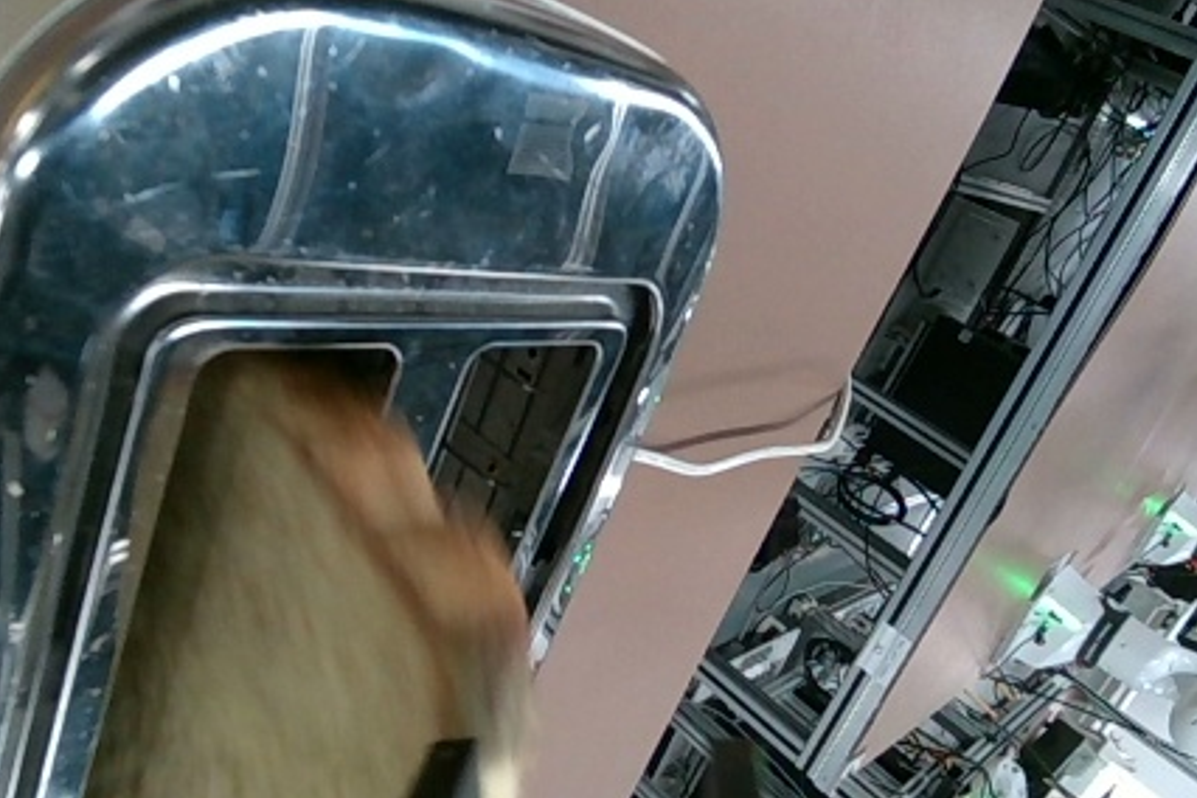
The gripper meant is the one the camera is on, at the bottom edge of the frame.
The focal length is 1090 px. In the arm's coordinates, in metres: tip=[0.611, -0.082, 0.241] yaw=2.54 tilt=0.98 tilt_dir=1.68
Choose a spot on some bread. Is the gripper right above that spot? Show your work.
Bread: at (299, 653)
Where the gripper would land: (529, 729)
Error right in the picture ≈ -0.020 m
Error up in the picture ≈ 0.014 m
Picture right, in the arm's axes = (cos(yaw), sin(yaw)) = (cos(2.54), sin(2.54)) = (-0.824, 0.566)
Picture up, in the arm's axes = (-sin(yaw), cos(yaw)) = (-0.566, -0.824)
Move = error right * picture right + error up * picture up = -0.020 * (-0.824, 0.566) + 0.014 * (-0.566, -0.824) = (0.009, -0.023) m
Goal = tip + move = (0.611, -0.082) + (0.009, -0.023) = (0.620, -0.105) m
Distance to move = sqrt(0.009^2 + (-0.023)^2) = 0.025 m
Lined up (within 0.02 m)? 0.025 >= 0.02, so no
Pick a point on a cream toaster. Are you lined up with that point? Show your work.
Cream toaster: at (184, 144)
Where the gripper would land: (529, 729)
Error right in the picture ≈ -0.005 m
Error up in the picture ≈ 0.089 m
Picture right, in the arm's axes = (cos(yaw), sin(yaw)) = (cos(2.54), sin(2.54)) = (-0.824, 0.566)
Picture up, in the arm's axes = (-sin(yaw), cos(yaw)) = (-0.566, -0.824)
Move = error right * picture right + error up * picture up = -0.005 * (-0.824, 0.566) + 0.089 * (-0.566, -0.824) = (-0.046, -0.076) m
Goal = tip + move = (0.611, -0.082) + (-0.046, -0.076) = (0.565, -0.158) m
Distance to move = sqrt((-0.046)^2 + (-0.076)^2) = 0.089 m
Lined up (within 0.02 m)? 0.089 >= 0.02, so no
